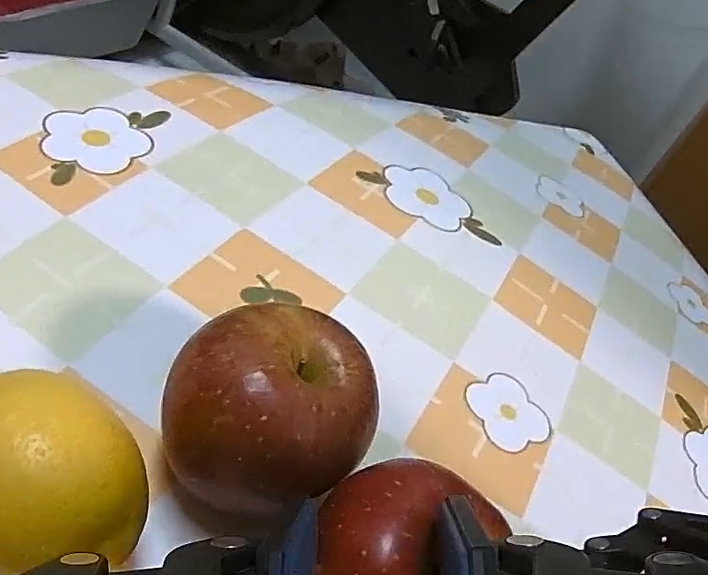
Along the camera's viewing axis, the surface at [681, 127] is 1254 mm out.
The surface at [234, 203] lies at a distance from the surface at [354, 223] of about 61 mm.
The distance from the camera to the surface at [491, 40] is 1077 mm.
The surface at [27, 516] has a depth from the camera of 138 mm.
